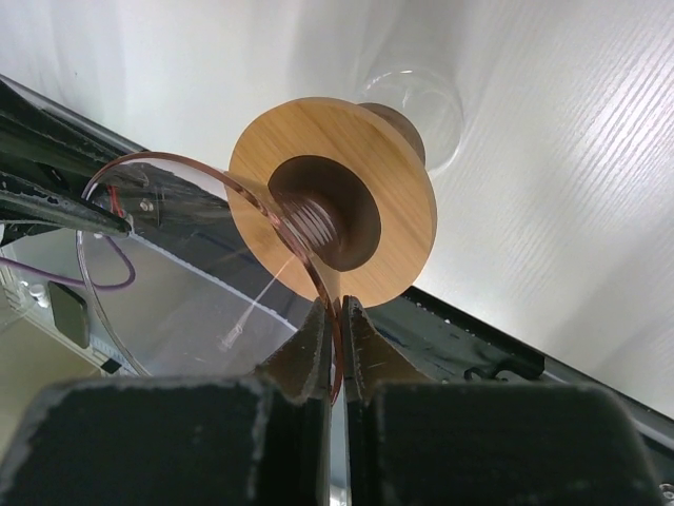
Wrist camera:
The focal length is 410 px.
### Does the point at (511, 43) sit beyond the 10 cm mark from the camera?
yes

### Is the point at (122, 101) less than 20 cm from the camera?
no

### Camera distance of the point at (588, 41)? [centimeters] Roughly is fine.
25 cm

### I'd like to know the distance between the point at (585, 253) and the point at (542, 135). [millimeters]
100 mm

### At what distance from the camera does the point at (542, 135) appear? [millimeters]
283 mm

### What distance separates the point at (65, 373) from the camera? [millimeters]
855 mm

